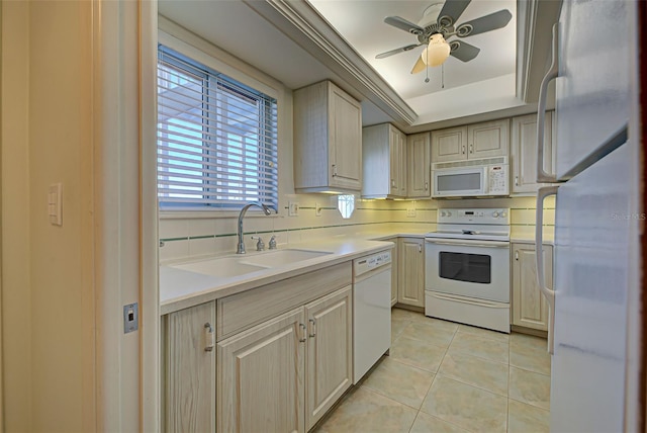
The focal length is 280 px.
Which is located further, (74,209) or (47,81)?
(47,81)

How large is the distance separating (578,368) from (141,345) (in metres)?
0.87

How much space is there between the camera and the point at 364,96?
235 cm

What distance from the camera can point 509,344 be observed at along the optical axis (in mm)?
2436

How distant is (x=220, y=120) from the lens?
67.5 inches

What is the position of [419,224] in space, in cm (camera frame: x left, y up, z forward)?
(-132, -10, 381)

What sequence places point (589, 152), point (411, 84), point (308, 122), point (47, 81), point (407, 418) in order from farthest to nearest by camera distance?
point (411, 84) > point (308, 122) > point (407, 418) > point (47, 81) > point (589, 152)

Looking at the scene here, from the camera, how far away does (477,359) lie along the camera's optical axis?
7.15ft

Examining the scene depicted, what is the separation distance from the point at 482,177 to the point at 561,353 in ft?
8.62

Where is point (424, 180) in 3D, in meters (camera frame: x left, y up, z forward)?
(-1.24, 0.44, 3.41)

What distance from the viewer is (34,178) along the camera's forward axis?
2.72 ft

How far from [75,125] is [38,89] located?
36cm

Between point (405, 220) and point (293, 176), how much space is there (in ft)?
7.29

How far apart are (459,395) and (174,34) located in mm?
2682

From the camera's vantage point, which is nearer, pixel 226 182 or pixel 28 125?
pixel 28 125

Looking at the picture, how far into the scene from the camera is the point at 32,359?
0.88m

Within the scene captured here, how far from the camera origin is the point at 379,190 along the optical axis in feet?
10.3

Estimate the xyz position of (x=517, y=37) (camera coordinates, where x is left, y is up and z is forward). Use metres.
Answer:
(-1.32, 1.22, 1.88)

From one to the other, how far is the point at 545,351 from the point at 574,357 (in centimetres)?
240

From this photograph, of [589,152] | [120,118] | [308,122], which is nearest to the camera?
[589,152]

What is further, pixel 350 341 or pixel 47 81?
pixel 350 341

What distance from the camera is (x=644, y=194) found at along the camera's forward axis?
23 centimetres

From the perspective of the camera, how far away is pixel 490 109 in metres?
2.72
